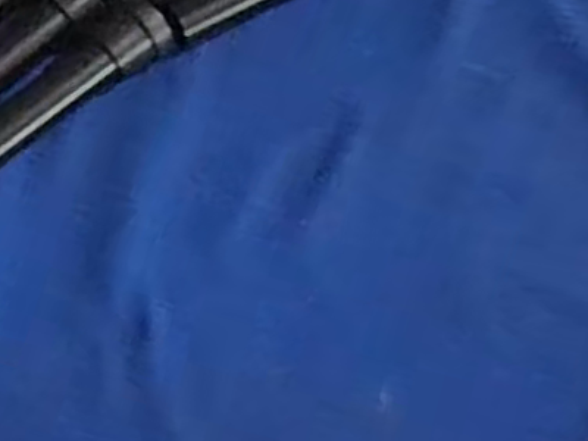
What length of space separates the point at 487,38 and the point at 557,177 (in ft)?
0.274

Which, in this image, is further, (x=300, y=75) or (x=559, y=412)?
(x=300, y=75)

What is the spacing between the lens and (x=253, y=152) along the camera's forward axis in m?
0.499

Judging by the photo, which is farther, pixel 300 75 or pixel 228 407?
pixel 300 75

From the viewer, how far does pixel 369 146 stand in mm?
508

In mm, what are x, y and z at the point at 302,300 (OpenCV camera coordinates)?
(2, 37, 476)

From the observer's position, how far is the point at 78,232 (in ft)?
1.540

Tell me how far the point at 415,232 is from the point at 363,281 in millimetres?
35

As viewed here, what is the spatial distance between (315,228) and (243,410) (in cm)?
9.4

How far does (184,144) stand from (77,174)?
5.5cm

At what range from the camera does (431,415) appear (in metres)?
0.462

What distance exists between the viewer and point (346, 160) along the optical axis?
0.504 metres

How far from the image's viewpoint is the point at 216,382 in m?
0.456

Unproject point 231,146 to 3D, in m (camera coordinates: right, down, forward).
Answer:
(-0.032, -0.037, 0.498)

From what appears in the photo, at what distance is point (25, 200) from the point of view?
1.539ft

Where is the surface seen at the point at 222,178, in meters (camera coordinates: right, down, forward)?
(-0.036, -0.021, 0.492)

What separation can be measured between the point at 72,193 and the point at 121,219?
2.7 cm

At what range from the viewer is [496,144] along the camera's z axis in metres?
0.520

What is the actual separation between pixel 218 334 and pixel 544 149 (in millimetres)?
190

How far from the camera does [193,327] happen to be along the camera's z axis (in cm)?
46.4
